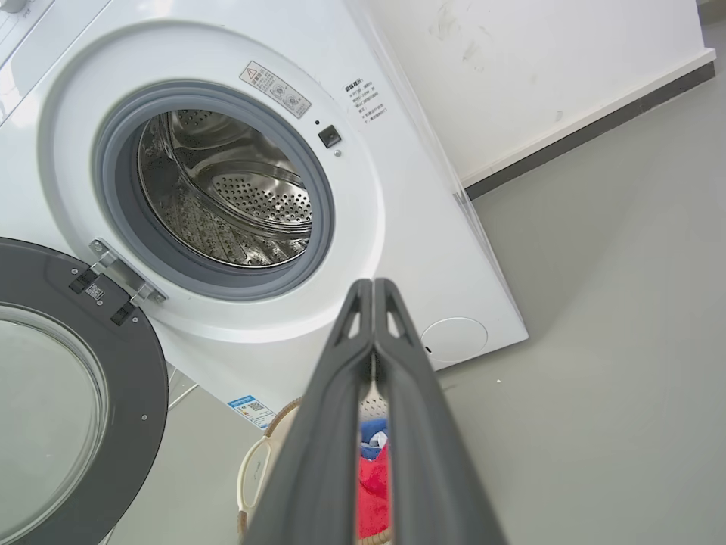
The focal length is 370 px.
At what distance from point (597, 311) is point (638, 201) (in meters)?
0.297

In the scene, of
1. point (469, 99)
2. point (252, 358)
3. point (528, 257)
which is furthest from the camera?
point (469, 99)

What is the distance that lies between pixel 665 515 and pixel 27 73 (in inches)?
35.70

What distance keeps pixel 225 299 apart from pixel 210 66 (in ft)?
1.185

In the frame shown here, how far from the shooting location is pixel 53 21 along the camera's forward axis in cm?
39.8

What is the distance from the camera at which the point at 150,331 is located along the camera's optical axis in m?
0.614

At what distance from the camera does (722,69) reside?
88.4cm

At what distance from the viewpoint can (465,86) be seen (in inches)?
37.27

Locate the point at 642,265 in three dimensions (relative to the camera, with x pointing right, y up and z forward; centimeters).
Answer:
(49.7, 1.3, 64.8)

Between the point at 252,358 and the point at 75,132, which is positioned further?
the point at 252,358

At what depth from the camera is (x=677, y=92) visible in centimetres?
91.5

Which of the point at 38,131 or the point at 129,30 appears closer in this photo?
the point at 129,30

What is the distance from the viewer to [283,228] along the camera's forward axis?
3.223 ft

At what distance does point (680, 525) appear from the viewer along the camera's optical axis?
1.276ft

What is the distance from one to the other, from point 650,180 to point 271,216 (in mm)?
874

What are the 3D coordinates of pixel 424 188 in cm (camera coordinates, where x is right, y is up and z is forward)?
(7.9, 10.8, 47.8)

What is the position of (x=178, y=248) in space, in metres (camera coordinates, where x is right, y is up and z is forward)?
(-0.320, 0.042, 0.647)

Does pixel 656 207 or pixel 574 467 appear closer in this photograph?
pixel 574 467

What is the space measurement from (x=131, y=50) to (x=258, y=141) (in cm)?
43.1

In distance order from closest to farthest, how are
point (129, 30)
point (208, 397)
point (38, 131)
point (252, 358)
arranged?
point (129, 30) < point (38, 131) < point (252, 358) < point (208, 397)

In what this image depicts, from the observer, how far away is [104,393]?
0.543 m

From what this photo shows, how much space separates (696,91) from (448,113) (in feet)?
2.013

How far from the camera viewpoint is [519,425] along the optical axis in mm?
574
